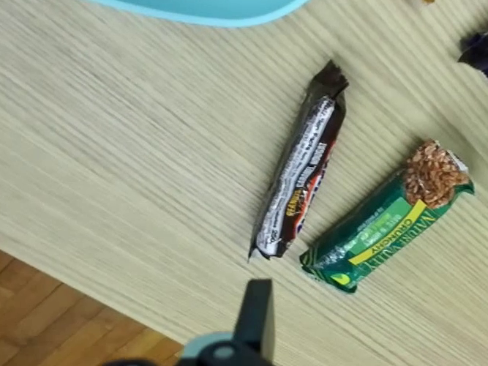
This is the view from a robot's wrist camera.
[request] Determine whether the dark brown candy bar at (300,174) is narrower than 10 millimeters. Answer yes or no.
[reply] No.
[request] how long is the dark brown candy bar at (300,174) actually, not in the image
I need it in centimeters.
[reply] 12.8 centimeters.
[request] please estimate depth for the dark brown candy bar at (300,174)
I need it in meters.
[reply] 0.324 meters.
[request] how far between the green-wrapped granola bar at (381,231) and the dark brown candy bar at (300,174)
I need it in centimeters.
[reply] 7.1 centimeters.
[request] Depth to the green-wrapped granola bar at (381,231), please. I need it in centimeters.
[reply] 35.7 centimeters.
